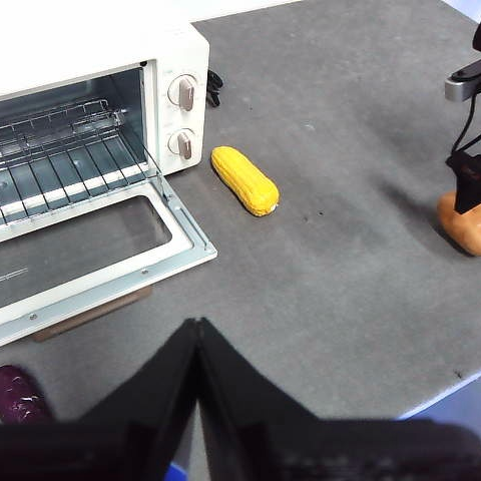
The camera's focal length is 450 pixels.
Tell me whether the jaws would still fall short of the purple vegetable once pushed 10 centimeters along their axis. yes
Before grasping, in my camera's picture, do I need to go up or down to point straight at the purple vegetable? Tell me briefly. Looks like down.
right of the claw: the purple vegetable? no
